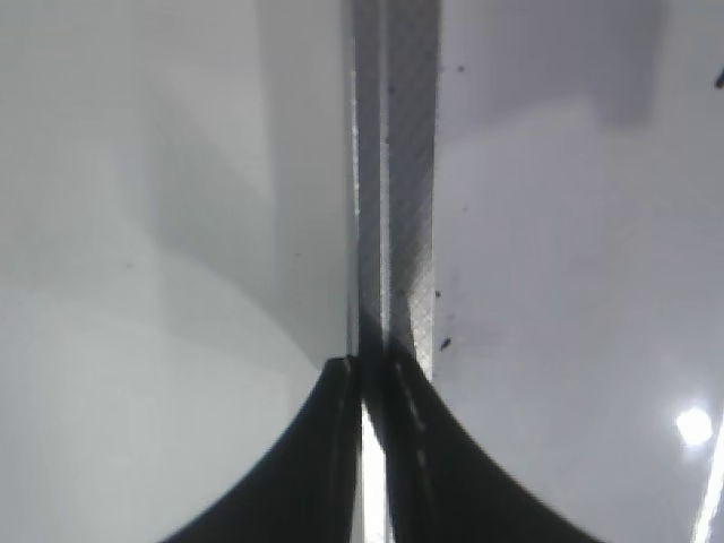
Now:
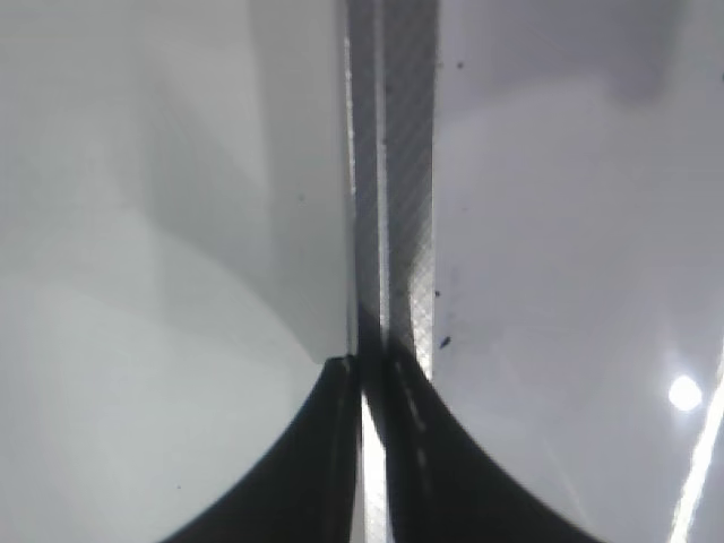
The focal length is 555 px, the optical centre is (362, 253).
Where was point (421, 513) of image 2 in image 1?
on the gripper
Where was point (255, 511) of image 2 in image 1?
on the gripper
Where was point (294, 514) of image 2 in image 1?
on the gripper
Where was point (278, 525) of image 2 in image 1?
on the gripper
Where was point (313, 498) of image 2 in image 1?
on the gripper
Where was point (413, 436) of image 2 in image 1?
on the gripper
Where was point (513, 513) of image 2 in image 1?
on the gripper
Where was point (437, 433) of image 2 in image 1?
on the gripper
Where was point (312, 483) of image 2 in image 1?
on the gripper
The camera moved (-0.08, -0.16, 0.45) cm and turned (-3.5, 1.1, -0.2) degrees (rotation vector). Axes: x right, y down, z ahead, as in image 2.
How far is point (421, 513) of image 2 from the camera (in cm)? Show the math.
In image 1: it moves with the camera, so can't triangulate
Estimated depth ≈ 6.8 cm
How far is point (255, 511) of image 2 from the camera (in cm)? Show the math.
In image 1: it moves with the camera, so can't triangulate
Estimated depth ≈ 6.7 cm
